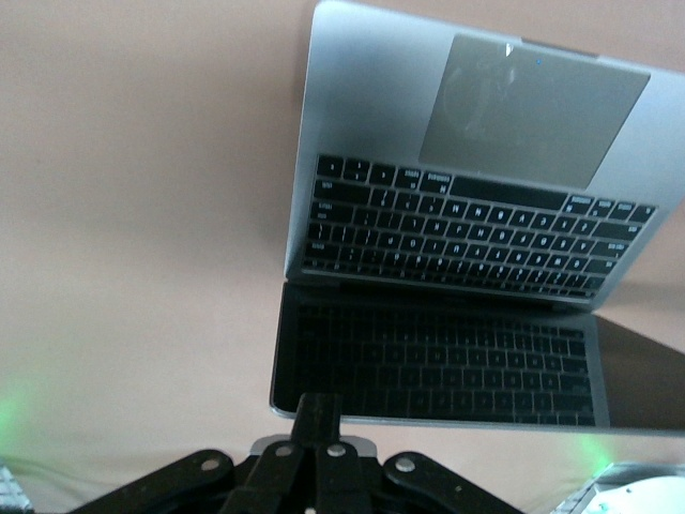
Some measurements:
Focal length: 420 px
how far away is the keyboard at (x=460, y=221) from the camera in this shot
0.328 m
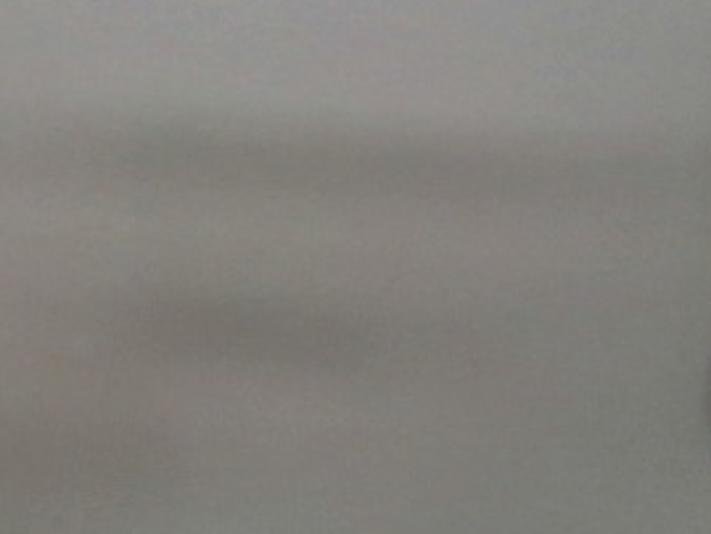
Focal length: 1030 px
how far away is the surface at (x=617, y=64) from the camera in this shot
0.506 m
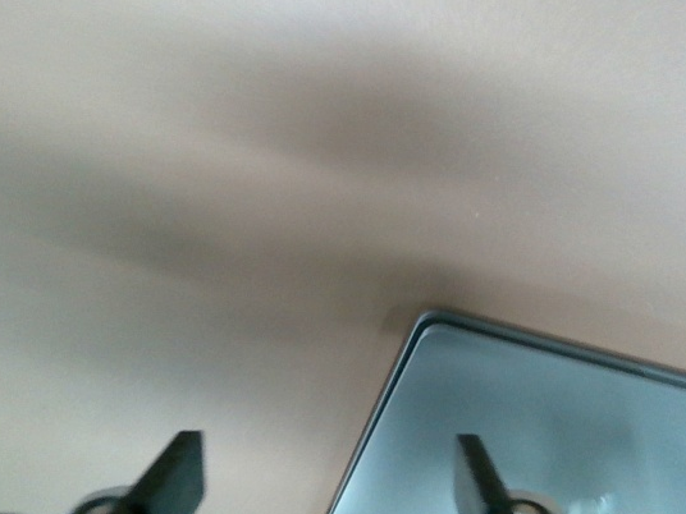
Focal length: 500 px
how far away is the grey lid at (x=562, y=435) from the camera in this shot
0.280 m
